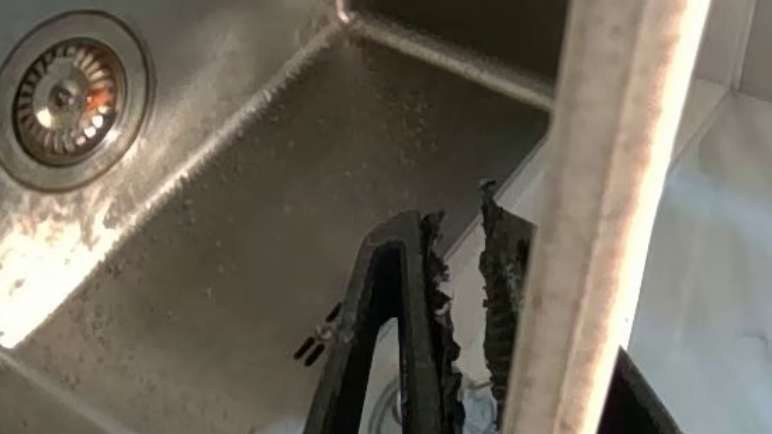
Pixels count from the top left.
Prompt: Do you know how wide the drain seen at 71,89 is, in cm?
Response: around 11.3 cm

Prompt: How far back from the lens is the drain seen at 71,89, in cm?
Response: around 55.0 cm

